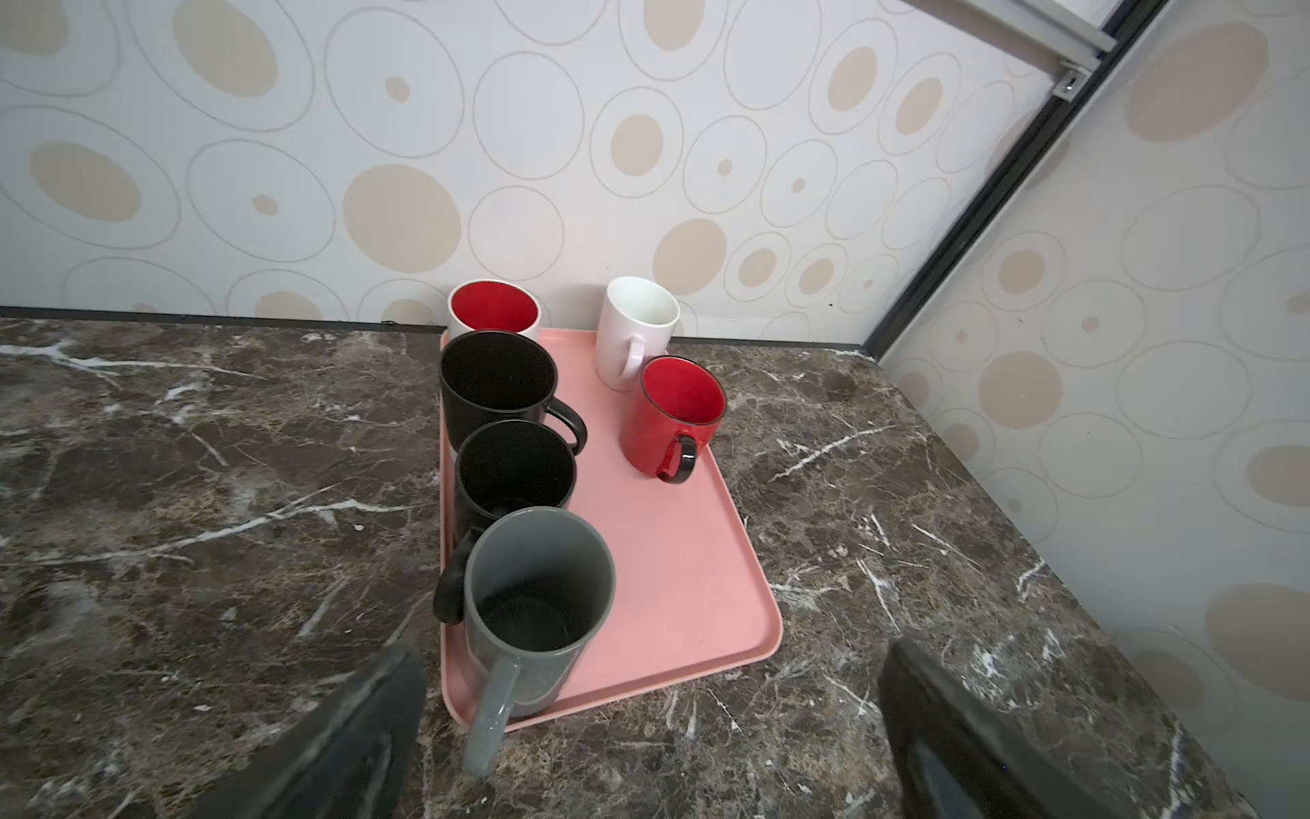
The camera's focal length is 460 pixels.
- If an ultrasonic sensor beside the lens pinged both, which echo would return last: the handle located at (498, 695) or the white mug located at (625, 334)?
= the white mug
- To make 'the grey mug located at (539, 575) is ___ the camera than the handle' true, which would you put in the blank, farther from or closer to?
= farther from
